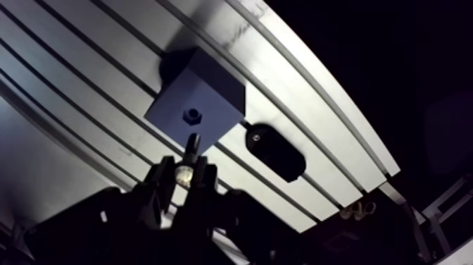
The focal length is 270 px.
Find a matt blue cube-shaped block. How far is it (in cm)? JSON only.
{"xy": [198, 106], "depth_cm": 25.7}
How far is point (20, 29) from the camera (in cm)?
27.1
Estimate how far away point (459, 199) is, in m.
1.823
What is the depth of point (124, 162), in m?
0.397
